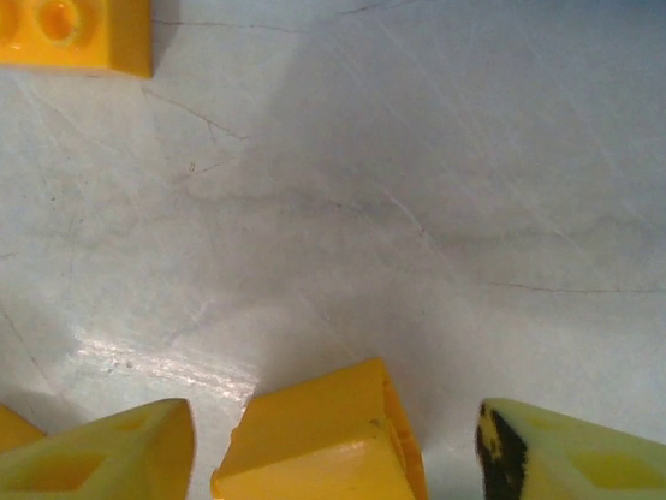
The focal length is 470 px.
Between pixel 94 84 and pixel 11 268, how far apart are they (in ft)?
0.180

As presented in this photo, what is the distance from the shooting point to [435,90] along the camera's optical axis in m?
0.107

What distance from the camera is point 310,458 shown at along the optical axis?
0.094 meters

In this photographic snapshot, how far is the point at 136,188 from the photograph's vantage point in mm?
117

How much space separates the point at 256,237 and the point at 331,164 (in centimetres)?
2.6

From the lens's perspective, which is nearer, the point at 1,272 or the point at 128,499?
the point at 128,499

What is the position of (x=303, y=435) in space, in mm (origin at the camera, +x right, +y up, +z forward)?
(-6, -40, 101)

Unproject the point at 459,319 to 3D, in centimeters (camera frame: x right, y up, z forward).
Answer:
(3.2, -1.7, 11.9)

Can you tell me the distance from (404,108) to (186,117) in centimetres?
5.1

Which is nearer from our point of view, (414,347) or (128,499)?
(128,499)

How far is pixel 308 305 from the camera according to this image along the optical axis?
121 millimetres

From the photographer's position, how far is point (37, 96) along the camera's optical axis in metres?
0.113

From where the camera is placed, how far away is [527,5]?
0.101 metres

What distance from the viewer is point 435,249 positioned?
4.54 inches

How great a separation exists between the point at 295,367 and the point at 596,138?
0.092 meters

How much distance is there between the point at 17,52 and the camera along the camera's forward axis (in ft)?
0.310

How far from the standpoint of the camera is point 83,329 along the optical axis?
127 millimetres

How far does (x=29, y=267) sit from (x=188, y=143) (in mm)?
56

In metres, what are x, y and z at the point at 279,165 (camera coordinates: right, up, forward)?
(-0.013, 0.020, 0.113)

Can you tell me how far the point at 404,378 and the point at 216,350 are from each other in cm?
5.0
